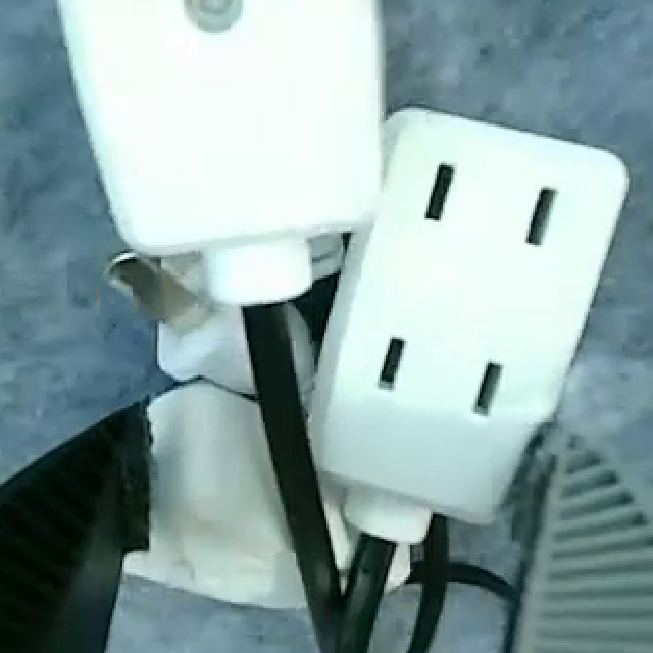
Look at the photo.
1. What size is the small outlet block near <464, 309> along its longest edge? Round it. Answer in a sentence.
I'd say 2 inches.
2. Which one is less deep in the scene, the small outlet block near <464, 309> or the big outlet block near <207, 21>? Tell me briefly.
The big outlet block, I think.
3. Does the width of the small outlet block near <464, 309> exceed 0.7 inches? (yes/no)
Yes.
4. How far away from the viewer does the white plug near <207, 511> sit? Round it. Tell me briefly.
5 inches from the camera.
